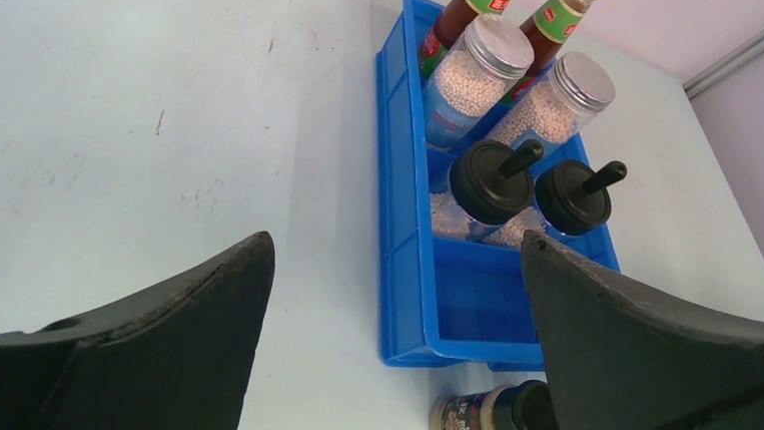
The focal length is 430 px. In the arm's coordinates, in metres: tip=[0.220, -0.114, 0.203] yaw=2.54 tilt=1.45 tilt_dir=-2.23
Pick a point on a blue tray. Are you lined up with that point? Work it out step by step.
Blue tray: at (454, 304)
Where the gripper would land if lowered vertically: (275, 349)
Offset right in the image ≈ 0.147 m
Offset up in the image ≈ 0.050 m
Image right, in the arm's axes = (cos(yaw), sin(yaw)) = (cos(2.54), sin(2.54)) = (-0.824, 0.566)
Image up, in the arm's axes = (-sin(yaw), cos(yaw)) = (-0.566, -0.824)
Move = offset right × image right + offset up × image up = 0.147 × (-0.824, 0.566) + 0.050 × (-0.566, -0.824) = (-0.149, 0.042) m
New position = tip + move = (0.220, -0.114) + (-0.149, 0.042) = (0.071, -0.072) m
Length of the move = √((-0.149)² + 0.042²) = 0.155 m
Lined up (within 0.02 m)? 0.155 ≥ 0.02, so no
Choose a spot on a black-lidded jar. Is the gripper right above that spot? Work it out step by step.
Black-lidded jar: at (510, 407)
Where the gripper would land if lowered vertically: (275, 349)
Offset right in the image ≈ 0.122 m
Offset up in the image ≈ -0.040 m
Image right, in the arm's axes = (cos(yaw), sin(yaw)) = (cos(2.54), sin(2.54)) = (-0.824, 0.566)
Image up, in the arm's axes = (-sin(yaw), cos(yaw)) = (-0.566, -0.824)
Move = offset right × image right + offset up × image up = 0.122 × (-0.824, 0.566) + (-0.040) × (-0.566, -0.824) = (-0.078, 0.102) m
New position = tip + move = (0.220, -0.114) + (-0.078, 0.102) = (0.142, -0.012) m
Length of the move = √((-0.078)² + 0.102²) = 0.128 m
Lined up (within 0.02 m)? 0.128 ≥ 0.02, so no
